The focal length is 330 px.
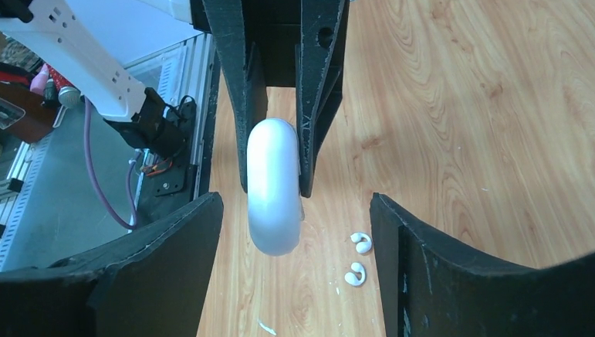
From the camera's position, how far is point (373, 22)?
1.927 feet

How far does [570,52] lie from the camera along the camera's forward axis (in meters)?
0.424

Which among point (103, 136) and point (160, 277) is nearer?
point (160, 277)

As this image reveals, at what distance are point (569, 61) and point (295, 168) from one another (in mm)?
469

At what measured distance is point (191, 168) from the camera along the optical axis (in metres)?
0.601

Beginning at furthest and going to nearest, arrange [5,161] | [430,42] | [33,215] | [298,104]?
[5,161] → [33,215] → [430,42] → [298,104]

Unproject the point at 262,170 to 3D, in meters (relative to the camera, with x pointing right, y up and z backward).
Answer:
(-0.016, -0.001, -0.149)

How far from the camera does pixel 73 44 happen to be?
0.392m

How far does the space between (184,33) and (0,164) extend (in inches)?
25.07

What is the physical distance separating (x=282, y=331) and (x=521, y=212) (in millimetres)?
321

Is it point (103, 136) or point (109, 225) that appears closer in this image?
point (109, 225)

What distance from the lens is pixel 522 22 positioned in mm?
470

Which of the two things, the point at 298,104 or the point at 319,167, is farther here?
the point at 319,167

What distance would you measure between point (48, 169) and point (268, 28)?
33.39 inches

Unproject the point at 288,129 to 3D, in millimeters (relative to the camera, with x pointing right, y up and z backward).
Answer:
(-4, 19, -157)

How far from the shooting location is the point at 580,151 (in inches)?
14.69

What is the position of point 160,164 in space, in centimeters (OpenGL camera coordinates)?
(-25.6, 0.8, -62.7)

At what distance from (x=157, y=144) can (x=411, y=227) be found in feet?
1.855

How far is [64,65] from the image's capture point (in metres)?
0.409

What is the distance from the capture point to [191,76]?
73.0cm

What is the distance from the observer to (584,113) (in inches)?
15.25

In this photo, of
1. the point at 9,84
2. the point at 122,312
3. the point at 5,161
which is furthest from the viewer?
the point at 5,161

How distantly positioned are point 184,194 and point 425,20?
19.98 inches
